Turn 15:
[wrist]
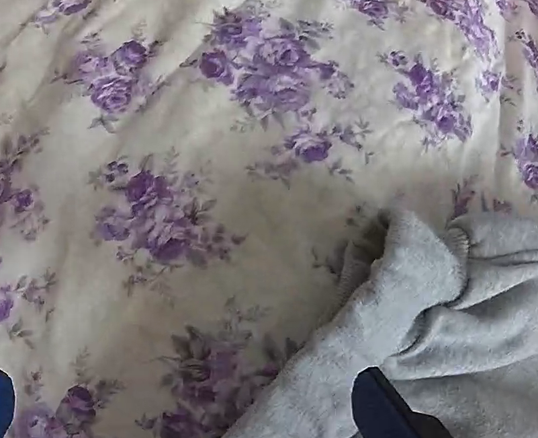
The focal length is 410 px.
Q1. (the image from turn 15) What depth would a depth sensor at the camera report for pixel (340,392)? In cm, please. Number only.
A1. 14.0

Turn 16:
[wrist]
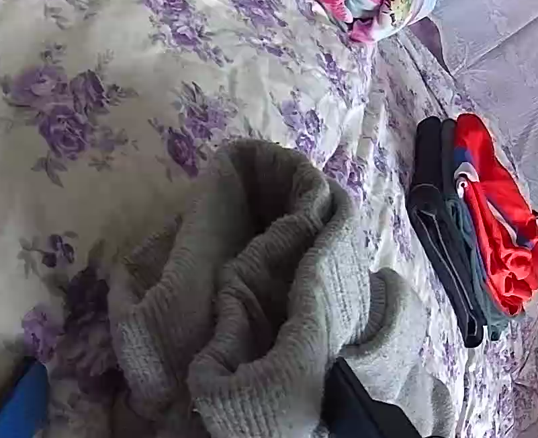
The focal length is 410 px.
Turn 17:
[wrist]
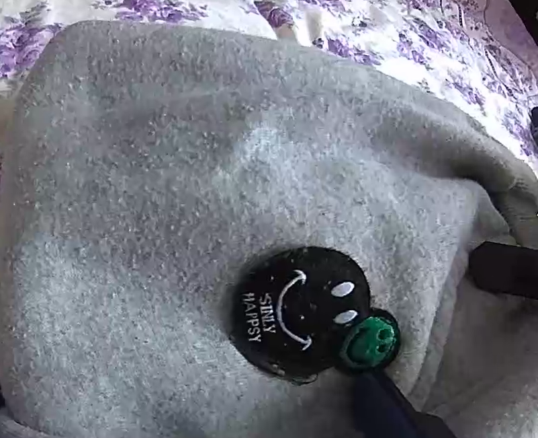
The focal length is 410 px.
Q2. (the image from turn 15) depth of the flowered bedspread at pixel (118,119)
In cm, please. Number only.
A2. 18.0

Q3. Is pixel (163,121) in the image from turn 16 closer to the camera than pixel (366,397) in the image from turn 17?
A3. No.

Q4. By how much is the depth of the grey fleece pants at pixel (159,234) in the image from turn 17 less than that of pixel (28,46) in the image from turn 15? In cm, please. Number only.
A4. 6.6

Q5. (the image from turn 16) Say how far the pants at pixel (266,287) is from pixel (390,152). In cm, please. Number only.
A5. 35.8

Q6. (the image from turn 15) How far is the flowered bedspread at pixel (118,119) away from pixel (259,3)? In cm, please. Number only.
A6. 10.4

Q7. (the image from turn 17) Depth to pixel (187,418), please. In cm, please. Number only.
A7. 9.7

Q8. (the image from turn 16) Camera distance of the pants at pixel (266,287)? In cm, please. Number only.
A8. 10.7

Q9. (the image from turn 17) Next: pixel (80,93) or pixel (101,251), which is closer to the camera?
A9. pixel (101,251)

